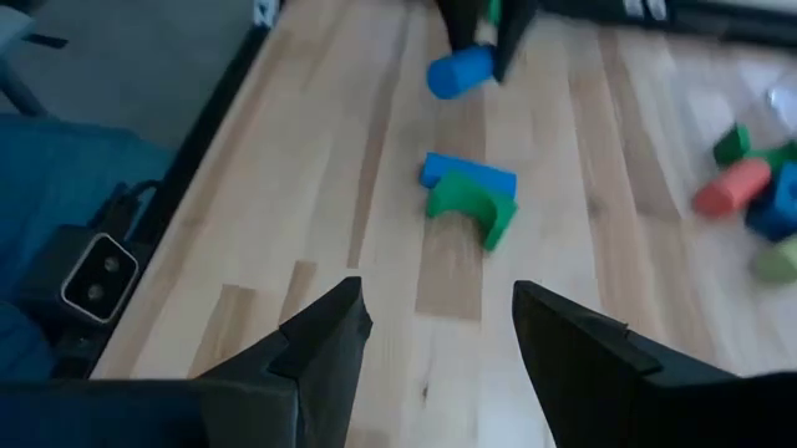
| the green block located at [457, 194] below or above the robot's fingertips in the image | Above. |
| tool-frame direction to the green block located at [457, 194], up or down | Down. |
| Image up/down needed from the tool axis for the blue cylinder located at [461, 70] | Up. |
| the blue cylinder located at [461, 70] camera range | 0.282 m. |
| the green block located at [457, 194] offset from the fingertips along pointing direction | 0.194 m. |
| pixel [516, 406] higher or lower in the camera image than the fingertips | Lower. |
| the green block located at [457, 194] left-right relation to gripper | Right. |
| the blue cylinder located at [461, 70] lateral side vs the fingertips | Right. |
